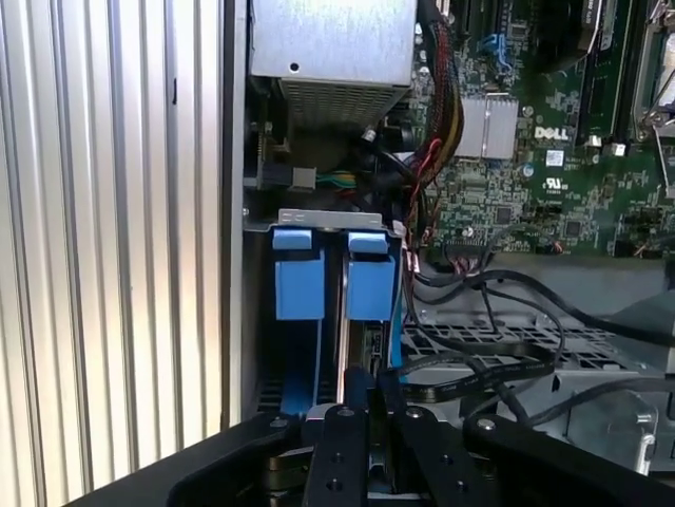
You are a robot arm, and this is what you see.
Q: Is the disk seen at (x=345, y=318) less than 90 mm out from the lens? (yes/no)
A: no
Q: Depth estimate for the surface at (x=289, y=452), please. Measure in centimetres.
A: 10 cm
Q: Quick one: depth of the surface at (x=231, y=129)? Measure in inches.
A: 6 in
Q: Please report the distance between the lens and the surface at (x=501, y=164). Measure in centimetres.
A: 31 cm
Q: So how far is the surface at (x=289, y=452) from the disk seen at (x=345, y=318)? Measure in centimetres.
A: 9 cm
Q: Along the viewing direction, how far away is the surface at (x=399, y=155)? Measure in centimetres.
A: 27 cm
